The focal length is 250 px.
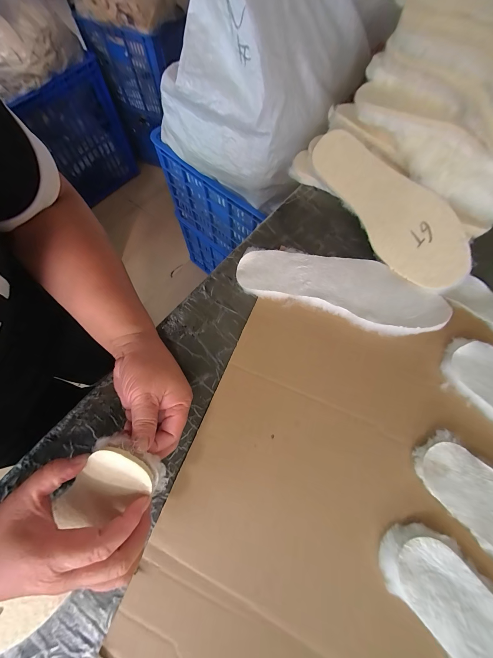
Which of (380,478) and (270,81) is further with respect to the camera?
(270,81)

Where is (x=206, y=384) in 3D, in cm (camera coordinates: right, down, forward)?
(-5.3, 7.3, 32.6)

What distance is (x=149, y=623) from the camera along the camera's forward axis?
244mm

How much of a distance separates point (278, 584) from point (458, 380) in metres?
0.304

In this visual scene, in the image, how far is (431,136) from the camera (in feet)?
1.106

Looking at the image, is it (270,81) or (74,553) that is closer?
(74,553)

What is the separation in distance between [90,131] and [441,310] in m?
1.603

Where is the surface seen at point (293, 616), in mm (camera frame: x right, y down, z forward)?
(46, 280, 243)

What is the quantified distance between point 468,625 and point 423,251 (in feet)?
1.285

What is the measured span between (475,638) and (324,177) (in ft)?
1.782

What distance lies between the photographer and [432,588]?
23.3cm

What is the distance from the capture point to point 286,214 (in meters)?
0.419

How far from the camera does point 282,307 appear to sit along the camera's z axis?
1.130 feet

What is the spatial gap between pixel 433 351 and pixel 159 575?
403 millimetres

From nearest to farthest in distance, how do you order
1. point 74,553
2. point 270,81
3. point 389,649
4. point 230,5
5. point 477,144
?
point 74,553 < point 389,649 < point 477,144 < point 230,5 < point 270,81

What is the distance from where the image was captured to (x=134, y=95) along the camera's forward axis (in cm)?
119.7

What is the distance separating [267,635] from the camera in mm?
239

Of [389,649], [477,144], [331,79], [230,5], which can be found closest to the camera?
[389,649]

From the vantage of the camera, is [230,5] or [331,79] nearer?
[230,5]

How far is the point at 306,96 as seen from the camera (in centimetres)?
47.7

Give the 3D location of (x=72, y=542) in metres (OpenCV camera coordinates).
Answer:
(-0.127, 0.156, 0.182)

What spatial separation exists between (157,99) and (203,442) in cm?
154.0

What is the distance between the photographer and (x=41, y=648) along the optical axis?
241 mm
